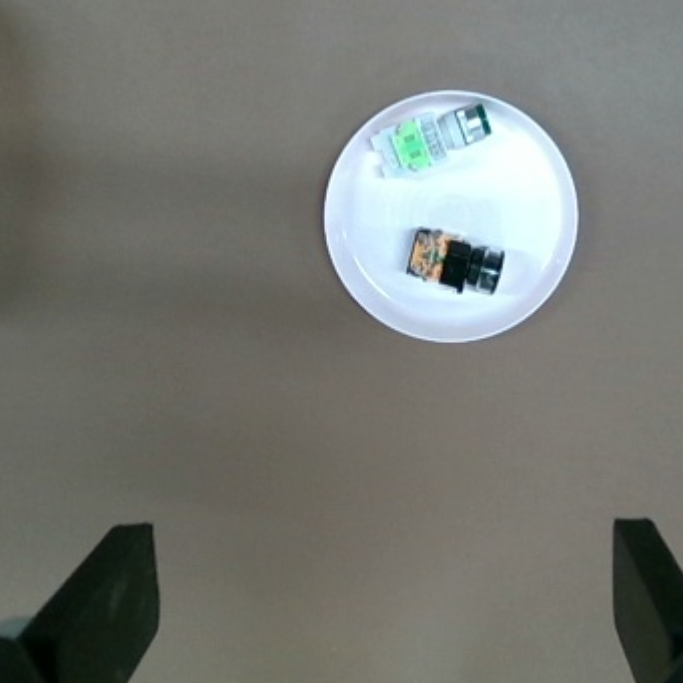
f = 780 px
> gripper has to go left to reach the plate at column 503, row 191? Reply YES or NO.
NO
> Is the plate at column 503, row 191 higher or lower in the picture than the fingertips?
higher
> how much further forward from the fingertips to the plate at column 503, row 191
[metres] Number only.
0.418
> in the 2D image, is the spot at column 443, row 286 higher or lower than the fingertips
higher
